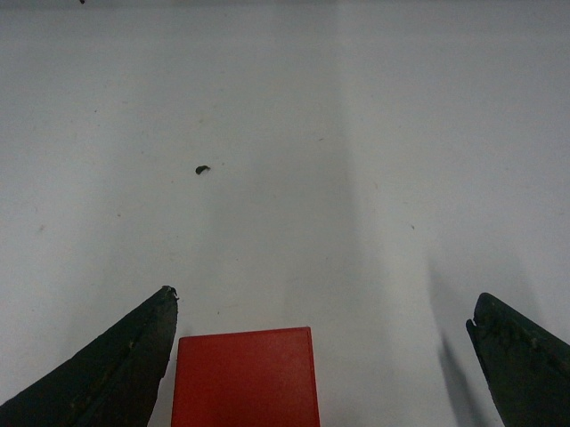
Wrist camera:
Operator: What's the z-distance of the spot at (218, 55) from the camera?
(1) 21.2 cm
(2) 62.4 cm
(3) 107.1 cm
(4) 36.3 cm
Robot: 1
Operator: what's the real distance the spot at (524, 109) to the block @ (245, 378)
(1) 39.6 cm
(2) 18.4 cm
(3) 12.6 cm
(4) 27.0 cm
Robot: 2
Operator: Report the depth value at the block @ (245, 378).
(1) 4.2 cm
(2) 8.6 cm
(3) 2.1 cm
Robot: 2
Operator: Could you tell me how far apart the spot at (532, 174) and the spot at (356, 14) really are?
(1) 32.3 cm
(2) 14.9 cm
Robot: 2
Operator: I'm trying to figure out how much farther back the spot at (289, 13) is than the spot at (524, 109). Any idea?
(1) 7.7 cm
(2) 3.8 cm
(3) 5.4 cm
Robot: 3
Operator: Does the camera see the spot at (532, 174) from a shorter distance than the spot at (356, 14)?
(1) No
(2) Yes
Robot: 2
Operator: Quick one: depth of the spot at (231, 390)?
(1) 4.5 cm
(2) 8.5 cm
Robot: 2
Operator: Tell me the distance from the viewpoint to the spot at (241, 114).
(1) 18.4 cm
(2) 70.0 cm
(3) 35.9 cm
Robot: 1
